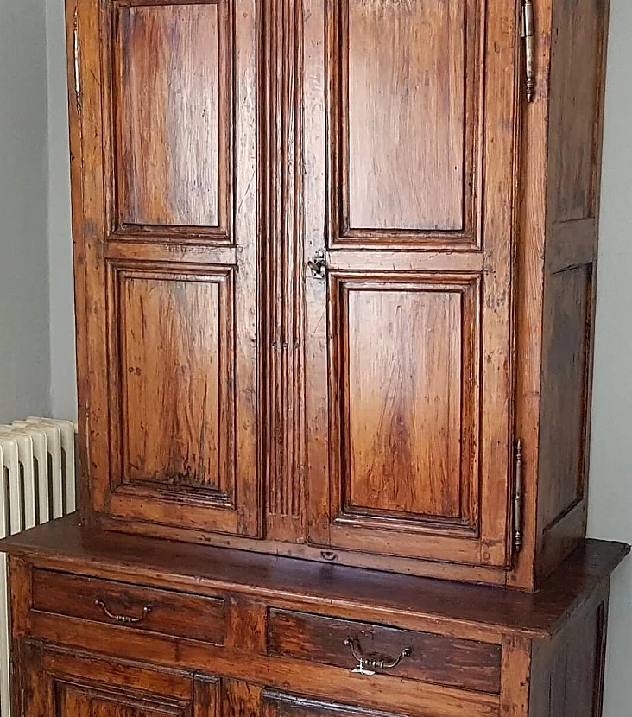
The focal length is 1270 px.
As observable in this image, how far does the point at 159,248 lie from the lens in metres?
2.50

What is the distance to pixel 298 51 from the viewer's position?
233 cm

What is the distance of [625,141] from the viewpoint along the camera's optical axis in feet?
8.12

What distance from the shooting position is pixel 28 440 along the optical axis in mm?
2781

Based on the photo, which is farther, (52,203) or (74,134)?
(52,203)

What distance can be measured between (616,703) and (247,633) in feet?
2.71

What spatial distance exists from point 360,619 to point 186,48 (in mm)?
1110

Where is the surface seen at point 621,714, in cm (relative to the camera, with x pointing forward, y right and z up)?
(258, 64, -74)

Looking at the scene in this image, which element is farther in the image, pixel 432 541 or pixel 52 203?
pixel 52 203

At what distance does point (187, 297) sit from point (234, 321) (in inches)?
4.6

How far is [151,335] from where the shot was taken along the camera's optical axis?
2.54 m

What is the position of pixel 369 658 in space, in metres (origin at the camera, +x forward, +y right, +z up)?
(2.20, 0.10, -0.53)

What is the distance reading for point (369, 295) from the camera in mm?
2323

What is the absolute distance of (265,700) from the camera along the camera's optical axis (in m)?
2.31

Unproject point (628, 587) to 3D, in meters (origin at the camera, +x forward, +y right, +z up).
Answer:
(2.55, 0.64, -0.47)

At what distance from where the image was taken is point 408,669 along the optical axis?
2.18 meters

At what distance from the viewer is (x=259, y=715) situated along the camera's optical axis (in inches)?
91.6

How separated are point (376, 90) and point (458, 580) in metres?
0.89

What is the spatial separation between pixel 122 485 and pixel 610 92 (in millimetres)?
1248

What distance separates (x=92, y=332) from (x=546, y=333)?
0.94m
